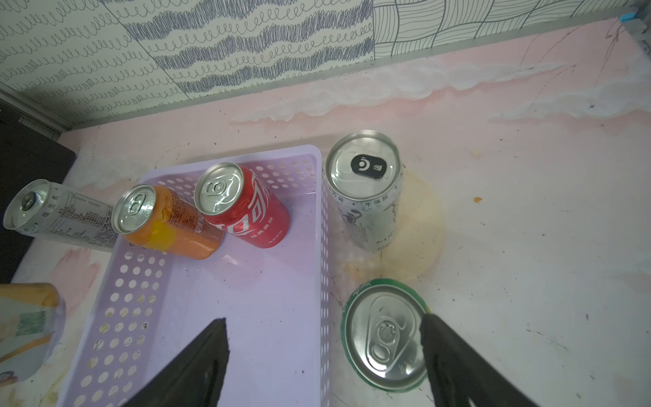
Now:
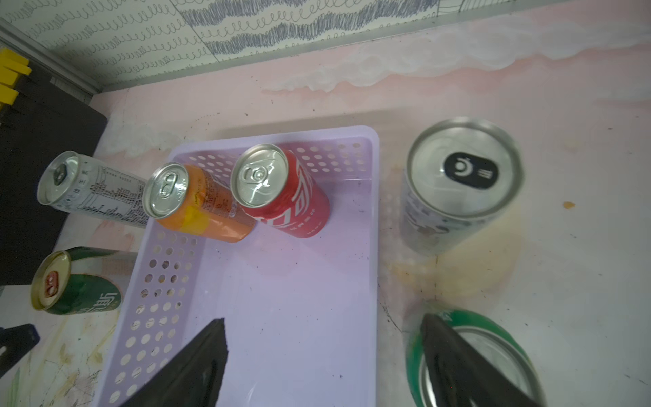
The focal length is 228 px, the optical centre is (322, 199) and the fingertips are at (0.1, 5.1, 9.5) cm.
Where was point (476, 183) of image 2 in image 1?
[373, 175]
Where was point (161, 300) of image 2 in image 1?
[127, 320]
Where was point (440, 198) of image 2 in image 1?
[350, 188]
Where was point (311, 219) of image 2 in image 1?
[269, 227]
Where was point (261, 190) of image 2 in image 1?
[221, 200]
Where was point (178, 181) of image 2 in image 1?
[146, 200]
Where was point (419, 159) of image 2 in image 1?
[336, 162]
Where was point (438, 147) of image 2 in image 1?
[348, 152]
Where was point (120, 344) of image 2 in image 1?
[81, 364]
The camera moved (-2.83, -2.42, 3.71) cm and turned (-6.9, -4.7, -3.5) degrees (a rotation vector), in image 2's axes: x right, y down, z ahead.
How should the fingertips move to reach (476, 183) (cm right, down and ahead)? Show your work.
Match in image 1: (373, 175)
Lens distortion: small
With the camera's turn undone = (373, 175) rotated by (6.9, 4.7, 3.5) degrees = (397, 150)
Shift in x = 397 - 476 = -79 px
Pixels from centre = 397 - 322 = 75 px
Depth = (focal length * move right - pixels from centre * move ahead) / shift = (228 * (-2.83) - 75 * 3.71) / (-79) = (-645.24 - 278.25) / (-79) = -923.49 / (-79) = 11.7 cm
Right of the camera = (x - centre x) * depth / focal length = (476 - 322) * 11.7 / 228 = 7.9 cm
Down from the camera = (y - centre y) * depth / focal length = (183 - 199) * 11.7 / 228 = -0.8 cm
Offset = (right, down, depth) - fingertips = (7.9, -0.8, 11.7) - (0.1, 5.1, 9.5) = (7.8, -5.9, 2.2) cm
Would the fingertips close on that exact spot? no
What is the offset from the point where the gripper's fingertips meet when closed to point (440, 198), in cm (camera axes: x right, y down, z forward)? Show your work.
Match in image 1: (350, 188)
Lens distortion: small
With the camera's turn undone = (350, 188) rotated by (6.9, 4.7, 3.5) degrees = (371, 162)
Shift in x = 371 - 440 = -69 px
Pixels from centre = 371 - 322 = 49 px
Depth = (focal length * move right - pixels from centre * move ahead) / shift = (228 * (-2.83) - 49 * 3.71) / (-69) = (-645.24 - 181.79) / (-69) = -827.03 / (-69) = 12.0 cm
Right of the camera = (x - centre x) * depth / focal length = (440 - 322) * 12.0 / 228 = 6.2 cm
Down from the camera = (y - centre y) * depth / focal length = (198 - 199) * 12.0 / 228 = -0.1 cm
Offset = (right, down, depth) - fingertips = (6.2, -0.1, 12.0) - (0.1, 5.1, 9.5) = (6.1, -5.2, 2.5) cm
Would the fingertips close on that exact spot? no
